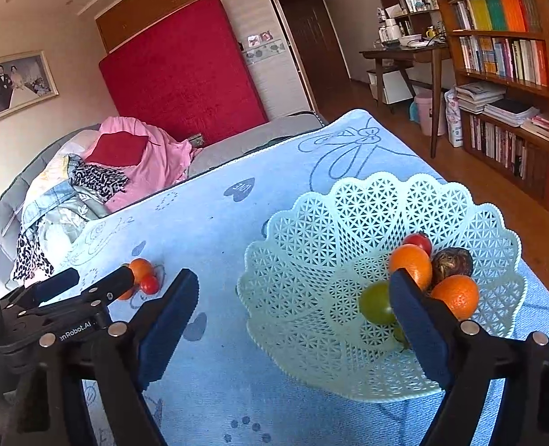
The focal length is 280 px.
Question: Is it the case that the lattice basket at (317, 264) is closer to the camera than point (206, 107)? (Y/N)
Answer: Y

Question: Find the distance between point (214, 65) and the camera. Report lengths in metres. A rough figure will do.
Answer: Roughly 2.67 m.

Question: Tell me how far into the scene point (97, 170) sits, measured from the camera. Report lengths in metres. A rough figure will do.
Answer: About 1.38 m.

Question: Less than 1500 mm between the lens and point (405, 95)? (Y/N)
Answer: N

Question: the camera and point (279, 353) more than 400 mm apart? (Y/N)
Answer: N

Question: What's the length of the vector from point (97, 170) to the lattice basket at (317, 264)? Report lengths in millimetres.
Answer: It's about 1608 mm.

